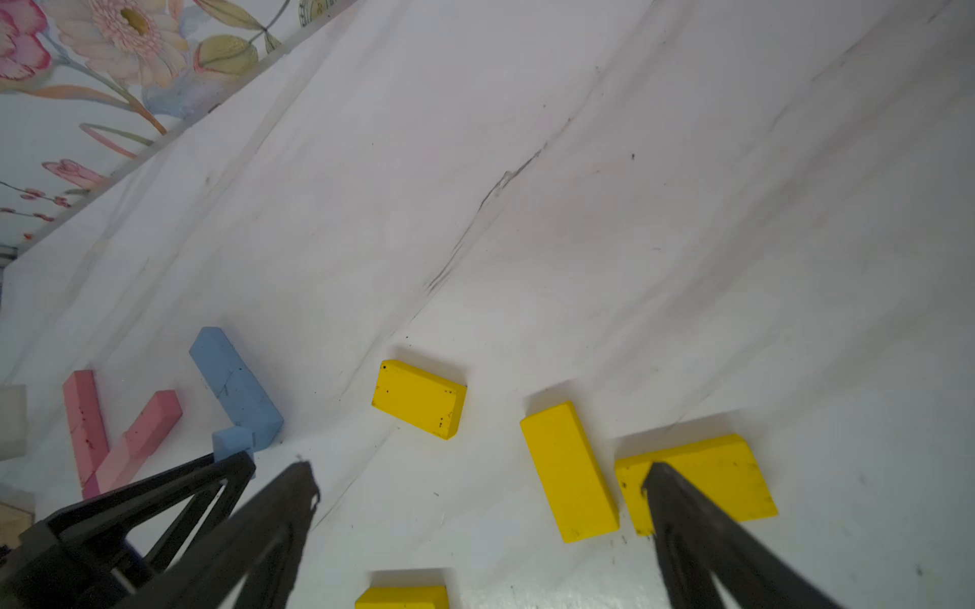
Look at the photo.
Q: Quick one, camera's view: which side of the blue block @ (231, 381) is closer to the gripper, left or right? Return JSON.
A: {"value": "right"}
Q: If this photo were rotated a quarter turn clockwise, would the blue block @ (231, 381) end up above or below the big yellow block @ (421, 398)? Return JSON.
A: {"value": "above"}
